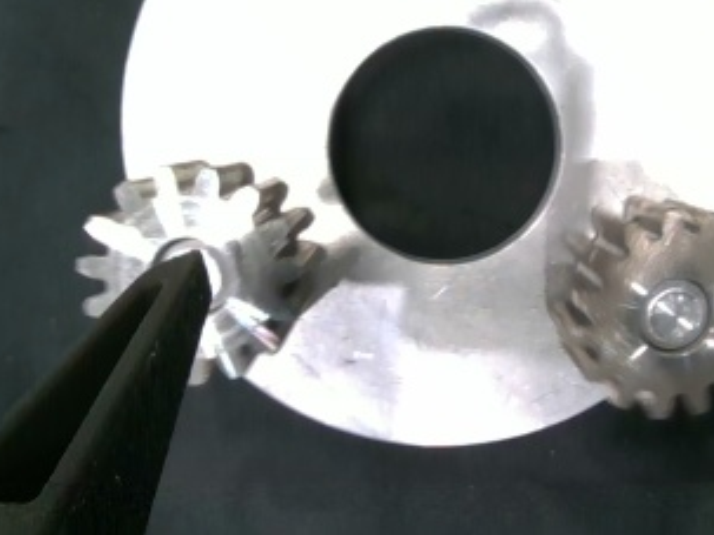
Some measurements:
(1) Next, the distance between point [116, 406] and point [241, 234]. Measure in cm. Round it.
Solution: That's roughly 5cm.
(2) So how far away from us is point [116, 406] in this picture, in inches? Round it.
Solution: Roughly 4in.
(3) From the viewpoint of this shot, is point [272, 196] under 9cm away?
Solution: no
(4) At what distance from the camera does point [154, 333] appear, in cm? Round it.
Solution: It's about 11cm away.
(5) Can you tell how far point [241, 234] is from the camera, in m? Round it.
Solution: It's 0.14m away.
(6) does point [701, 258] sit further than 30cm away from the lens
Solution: no
